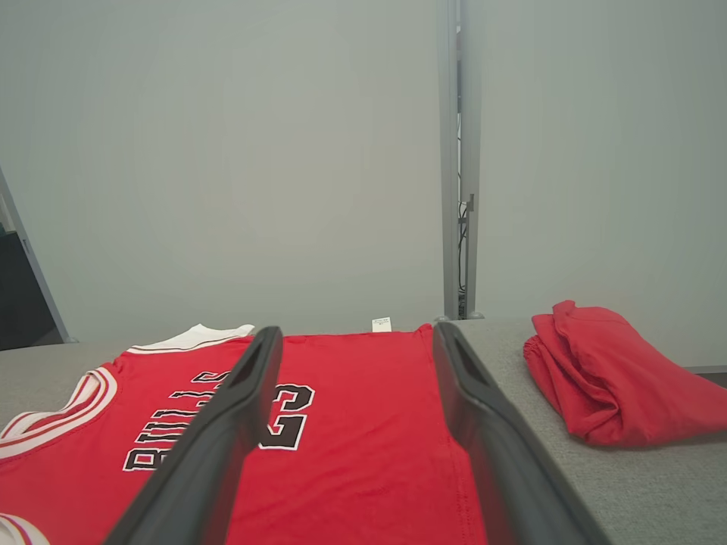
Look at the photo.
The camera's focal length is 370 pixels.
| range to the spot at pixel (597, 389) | 296 millimeters |
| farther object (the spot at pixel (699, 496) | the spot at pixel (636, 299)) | the spot at pixel (636, 299) |
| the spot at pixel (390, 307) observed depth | 837 millimeters |
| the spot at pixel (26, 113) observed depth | 758 millimeters |
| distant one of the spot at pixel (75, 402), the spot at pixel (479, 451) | the spot at pixel (75, 402) |
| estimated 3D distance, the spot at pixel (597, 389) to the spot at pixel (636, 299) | 636 millimeters |
